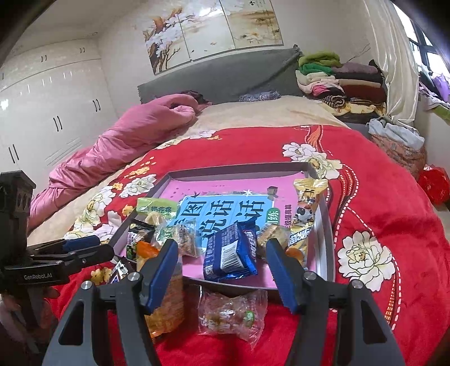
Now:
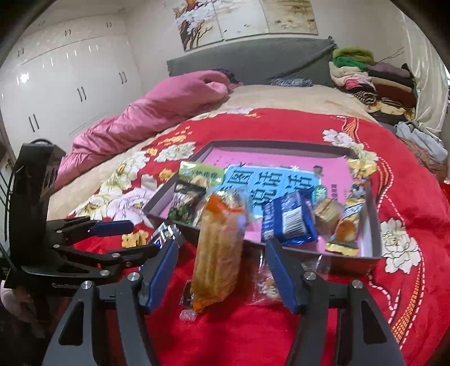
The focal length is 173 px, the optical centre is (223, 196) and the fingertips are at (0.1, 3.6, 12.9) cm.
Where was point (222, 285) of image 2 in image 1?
[163, 318]
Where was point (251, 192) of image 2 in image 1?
[202, 223]
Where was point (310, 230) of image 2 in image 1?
[247, 264]
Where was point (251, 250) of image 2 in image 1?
[194, 285]
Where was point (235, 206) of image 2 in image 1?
[181, 242]
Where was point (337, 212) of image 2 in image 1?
[284, 239]
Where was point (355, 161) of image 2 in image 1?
[301, 181]
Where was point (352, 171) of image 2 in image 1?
[298, 192]
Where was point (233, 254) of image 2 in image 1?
[172, 290]
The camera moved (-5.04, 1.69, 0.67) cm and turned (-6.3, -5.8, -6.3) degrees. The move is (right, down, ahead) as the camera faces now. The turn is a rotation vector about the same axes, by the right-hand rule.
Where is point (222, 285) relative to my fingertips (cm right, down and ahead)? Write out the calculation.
Same point in image 1: (163, 318)
Lens distortion: too large to triangulate
Estimated depth: about 13.3 cm
Right of the camera: about -0.1 cm
Down from the camera: about 7.5 cm
Offset = (right, down, depth) - fingertips = (-0.1, 7.5, 13.3) - (0.1, 3.6, 12.9) = (-0.2, 3.9, 0.4) cm
Between the fingers? no
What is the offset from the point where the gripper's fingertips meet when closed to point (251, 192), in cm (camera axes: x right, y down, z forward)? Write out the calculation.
Same point in image 1: (202, 223)
Lens distortion: small
With the camera's turn undone = (202, 223) rotated by (6.3, 5.8, 6.3) degrees = (218, 202)
Parallax in x = 218 - 251 = -33 px
Pixels from centre = 218 - 223 = -5 px
Depth = (focal length * move right - pixels from centre * move ahead) / parallax = (173 * (-5.04) - (-5) * 0.67) / (-33) = (-871.92 - (-3.35)) / (-33) = -868.57 / (-33) = 26.3 cm
Right of the camera: about 4.4 cm
Down from the camera: about -0.7 cm
Offset = (right, down, depth) - fingertips = (4.4, -0.7, 26.3) - (0.1, 3.6, 12.9) = (4.3, -4.3, 13.4) cm
Between the fingers? no
